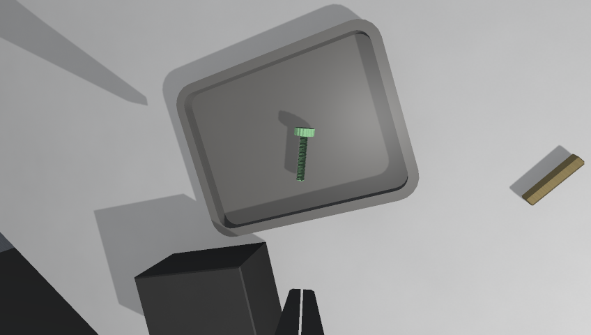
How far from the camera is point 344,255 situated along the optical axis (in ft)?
0.72

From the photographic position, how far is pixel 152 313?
0.22 meters

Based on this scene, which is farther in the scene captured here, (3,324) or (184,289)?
(3,324)

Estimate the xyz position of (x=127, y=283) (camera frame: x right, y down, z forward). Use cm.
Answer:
(-13.1, 9.0, 27.5)

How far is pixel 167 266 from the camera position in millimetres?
228

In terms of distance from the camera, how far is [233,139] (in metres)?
0.23

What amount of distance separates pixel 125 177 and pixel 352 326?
190mm

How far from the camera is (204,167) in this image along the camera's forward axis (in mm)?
229

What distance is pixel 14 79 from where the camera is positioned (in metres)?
0.28

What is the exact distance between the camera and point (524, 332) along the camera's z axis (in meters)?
0.20

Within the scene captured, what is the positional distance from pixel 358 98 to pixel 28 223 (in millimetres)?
290

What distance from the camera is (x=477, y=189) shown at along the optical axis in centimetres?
19.4

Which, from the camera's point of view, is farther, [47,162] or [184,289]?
[47,162]

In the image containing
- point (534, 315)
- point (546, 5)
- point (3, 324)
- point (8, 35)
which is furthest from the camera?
point (3, 324)

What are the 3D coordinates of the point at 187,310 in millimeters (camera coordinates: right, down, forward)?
(-65, 85, 211)

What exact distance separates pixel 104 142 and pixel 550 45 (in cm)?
28.4

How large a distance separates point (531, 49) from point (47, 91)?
1.056 ft

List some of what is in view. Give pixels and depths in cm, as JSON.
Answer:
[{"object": "tray", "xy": [263, 144], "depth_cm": 22.3}, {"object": "box", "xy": [211, 292], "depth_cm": 20.4}, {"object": "bolt", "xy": [302, 149], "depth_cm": 20.8}]
